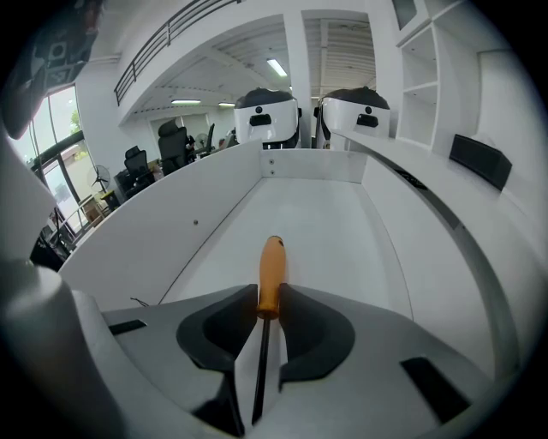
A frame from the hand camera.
[INFO] the point at (219, 224) z distance from camera: 22.1 cm
[INFO] the point at (200, 142) z distance from camera: 439.6 cm
[INFO] the screwdriver @ (270, 273) z distance from camera: 12.1 cm
[INFO] the drawer @ (330, 210) z distance from camera: 22.1 cm
